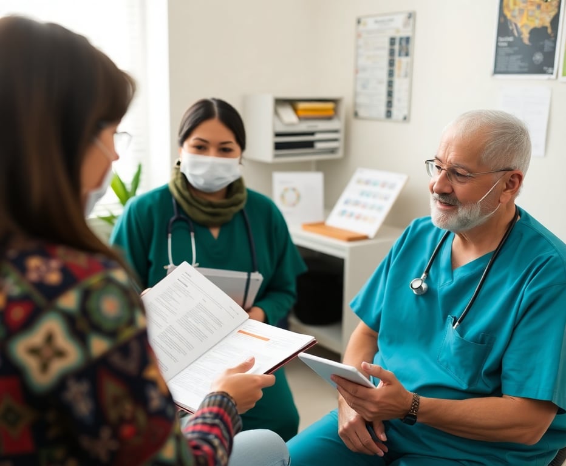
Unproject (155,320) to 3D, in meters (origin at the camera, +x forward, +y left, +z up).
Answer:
(1.49, 0.32, -0.22)

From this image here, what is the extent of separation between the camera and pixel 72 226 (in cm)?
73

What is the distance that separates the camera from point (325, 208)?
3.55 metres

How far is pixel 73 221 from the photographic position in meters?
0.73

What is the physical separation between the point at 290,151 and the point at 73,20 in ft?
4.16

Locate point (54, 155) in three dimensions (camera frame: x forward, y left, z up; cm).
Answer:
(72, 28, 9)

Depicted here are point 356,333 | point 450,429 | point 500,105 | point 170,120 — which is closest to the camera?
point 450,429

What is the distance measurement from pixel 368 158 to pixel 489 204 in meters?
1.82

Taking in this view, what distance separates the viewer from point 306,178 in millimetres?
3146

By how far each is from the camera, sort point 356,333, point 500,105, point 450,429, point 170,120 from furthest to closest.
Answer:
point 170,120 → point 500,105 → point 356,333 → point 450,429

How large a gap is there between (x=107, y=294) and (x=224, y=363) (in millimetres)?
726

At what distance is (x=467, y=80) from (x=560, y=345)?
66.3 inches

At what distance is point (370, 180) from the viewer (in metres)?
3.07

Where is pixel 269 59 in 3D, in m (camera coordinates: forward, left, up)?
(3.33, 0.08, 0.97)

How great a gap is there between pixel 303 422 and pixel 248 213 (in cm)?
112

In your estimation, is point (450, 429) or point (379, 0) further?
point (379, 0)

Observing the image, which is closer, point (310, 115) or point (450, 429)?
point (450, 429)

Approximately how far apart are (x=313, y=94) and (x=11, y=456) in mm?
3085

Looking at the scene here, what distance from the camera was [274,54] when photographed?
131 inches

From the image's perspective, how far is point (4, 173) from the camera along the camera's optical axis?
708mm

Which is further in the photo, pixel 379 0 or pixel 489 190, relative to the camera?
pixel 379 0

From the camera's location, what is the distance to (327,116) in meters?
3.29

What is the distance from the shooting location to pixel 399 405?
55.0 inches
